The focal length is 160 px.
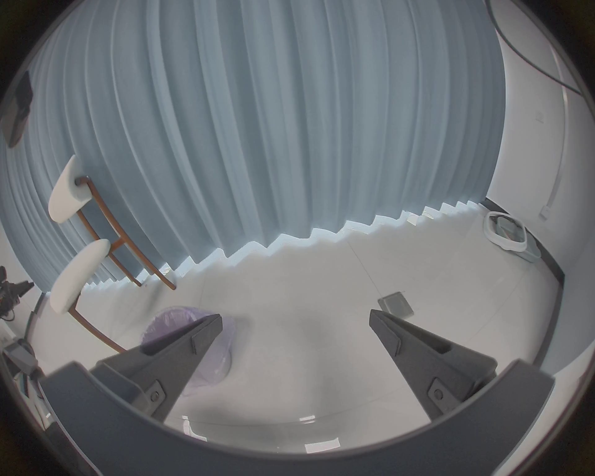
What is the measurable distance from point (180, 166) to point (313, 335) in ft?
2.798

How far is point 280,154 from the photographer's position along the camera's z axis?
0.597 m

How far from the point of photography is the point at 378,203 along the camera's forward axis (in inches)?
31.08

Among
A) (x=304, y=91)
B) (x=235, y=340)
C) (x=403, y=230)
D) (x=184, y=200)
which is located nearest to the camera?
(x=304, y=91)

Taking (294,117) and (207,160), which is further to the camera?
(207,160)

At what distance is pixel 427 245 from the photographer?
0.684 m

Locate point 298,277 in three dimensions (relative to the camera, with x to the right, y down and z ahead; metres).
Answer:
(0.007, 0.178, 0.709)

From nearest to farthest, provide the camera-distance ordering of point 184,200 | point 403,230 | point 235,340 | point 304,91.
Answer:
1. point 304,91
2. point 235,340
3. point 184,200
4. point 403,230

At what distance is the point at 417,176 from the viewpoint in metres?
0.683

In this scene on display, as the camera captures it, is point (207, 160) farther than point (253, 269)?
No

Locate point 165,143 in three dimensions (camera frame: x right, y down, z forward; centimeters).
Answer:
(-53.8, -38.7, 47.7)

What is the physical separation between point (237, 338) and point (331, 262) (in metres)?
0.517

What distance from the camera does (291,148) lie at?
0.561 m

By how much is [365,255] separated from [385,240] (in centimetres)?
15.8

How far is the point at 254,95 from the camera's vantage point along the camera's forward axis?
17.33 inches

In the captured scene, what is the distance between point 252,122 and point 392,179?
67.8 centimetres

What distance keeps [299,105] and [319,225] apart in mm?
571

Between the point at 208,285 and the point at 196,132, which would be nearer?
the point at 196,132

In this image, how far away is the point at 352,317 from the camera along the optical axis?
530 millimetres

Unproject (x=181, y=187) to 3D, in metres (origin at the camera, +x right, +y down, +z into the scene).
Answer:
(-0.523, -0.232, 0.613)

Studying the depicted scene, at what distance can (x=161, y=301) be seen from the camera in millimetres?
665

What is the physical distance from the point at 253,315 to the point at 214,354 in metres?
0.267

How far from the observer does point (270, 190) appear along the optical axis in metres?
0.723
